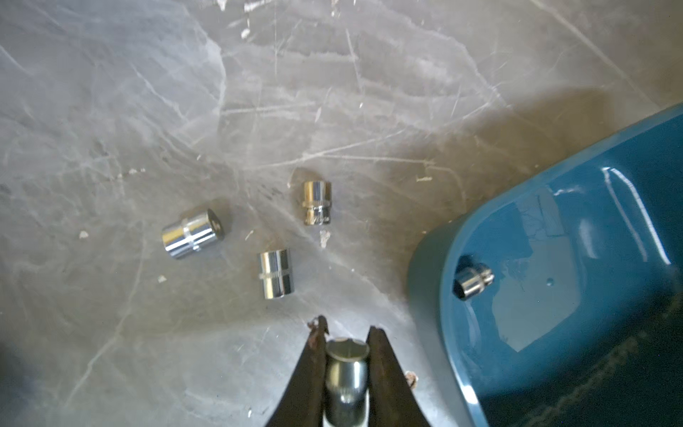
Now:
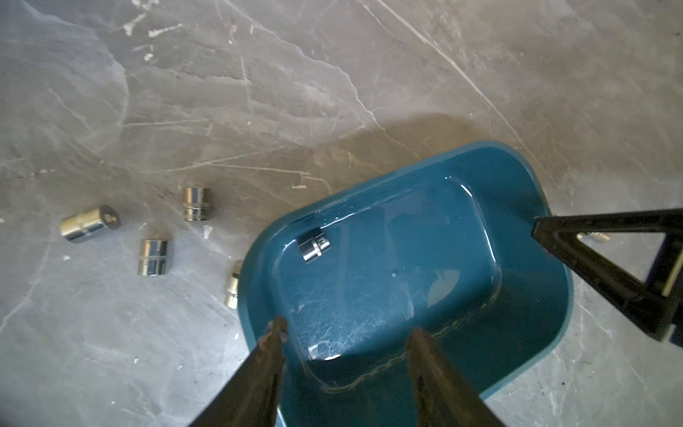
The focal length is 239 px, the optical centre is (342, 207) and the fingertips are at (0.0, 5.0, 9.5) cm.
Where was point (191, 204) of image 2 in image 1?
[313, 202]
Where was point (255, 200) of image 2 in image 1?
[376, 197]
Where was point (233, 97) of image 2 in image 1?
[341, 76]
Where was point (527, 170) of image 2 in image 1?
out of view
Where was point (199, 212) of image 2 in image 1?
[321, 214]
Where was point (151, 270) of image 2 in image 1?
[277, 289]
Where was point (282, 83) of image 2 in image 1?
[393, 57]
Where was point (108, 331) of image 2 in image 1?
[214, 374]
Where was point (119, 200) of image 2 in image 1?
[220, 203]
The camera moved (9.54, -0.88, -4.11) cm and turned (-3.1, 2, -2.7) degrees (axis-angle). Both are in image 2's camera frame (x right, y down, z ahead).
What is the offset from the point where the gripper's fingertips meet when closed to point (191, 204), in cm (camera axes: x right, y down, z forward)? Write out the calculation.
Same point in image 1: (313, 202)
Lens distortion: small
Corrected for the turn = (313, 202) rotated by (3.1, -2, 2.7) degrees = (305, 187)
Shift in x = 305 - 191 = 114 px
Pixels from centre = 305 - 342 = -37 px
Depth = (focal length * move right - pixels from centre * move ahead) / shift = (239 * 9.54 - (-37) * (-4.11)) / 114 = (2280.06 - 152.07) / 114 = 2127.99 / 114 = 18.7 cm
Right of the camera = (x - centre x) * depth / focal length = (191 - 342) * 18.7 / 239 = -11.8 cm
Down from the camera = (y - centre y) * depth / focal length = (204 - 207) * 18.7 / 239 = -0.2 cm
From the fingertips = (right, down, depth) - fingertips = (-11.8, -0.2, 18.7) - (0.0, 5.0, 9.5) = (-11.8, -5.2, 9.2) cm
Between the fingers? no
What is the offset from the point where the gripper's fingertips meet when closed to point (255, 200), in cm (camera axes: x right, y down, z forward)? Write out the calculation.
Same point in image 1: (376, 197)
Lens distortion: small
Corrected for the turn = (376, 197) rotated by (3.1, -2, 2.7) degrees = (368, 185)
Shift in x = 368 - 255 = 113 px
Pixels from centre = 368 - 342 = 26 px
Depth = (focal length * move right - pixels from centre * move ahead) / shift = (239 * 9.54 - 26 * (-4.11)) / 113 = (2280.06 - (-106.86)) / 113 = 2386.92 / 113 = 21.1 cm
Right of the camera = (x - centre x) * depth / focal length = (255 - 342) * 21.1 / 239 = -7.7 cm
Down from the camera = (y - centre y) * depth / focal length = (200 - 207) * 21.1 / 239 = -0.6 cm
From the fingertips = (right, down, depth) - fingertips = (-7.7, -0.6, 21.1) - (0.0, 5.0, 9.5) = (-7.7, -5.6, 11.6) cm
Between the fingers? no
